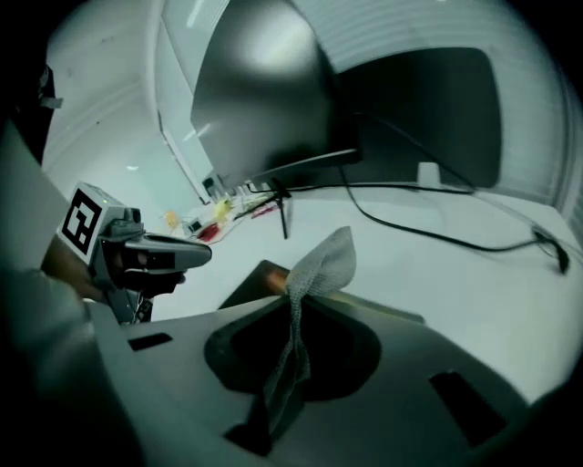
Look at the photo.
> Of point column 250, row 147 and the cloth at column 321, row 264, which is a longer way from the camera? Answer in a sentence.
Point column 250, row 147 is the farther one.
> what depth is point column 311, row 151 at
Answer in cm. Answer in a sentence.
That's 17.4 centimeters.
> Is point column 381, row 271 nearer to the camera than point column 171, row 215, or the other way round? Tell me briefly.
Looks like point column 381, row 271.
> What's the depth of point column 369, row 287 in this frame? Answer in cm. Answer in a sentence.
The depth is 13.9 centimeters.
> What's the 3D distance point column 250, row 147 to the cloth at column 321, row 264? Answer in cm. Tell me briefly.
Just about 27.7 centimeters.
> What distance separates point column 281, row 108 from the camera? Answer in cm. Answer in a sentence.
I'd estimate 15.8 centimeters.
> Need depth of point column 220, row 148 from the camera. Answer in cm. Answer in a sentence.
I'd estimate 36.6 centimeters.
> Using depth, how far is point column 171, row 215 from point column 311, row 151? Answer in cm. Tell me briefly.
Best guess: 103.5 centimeters.
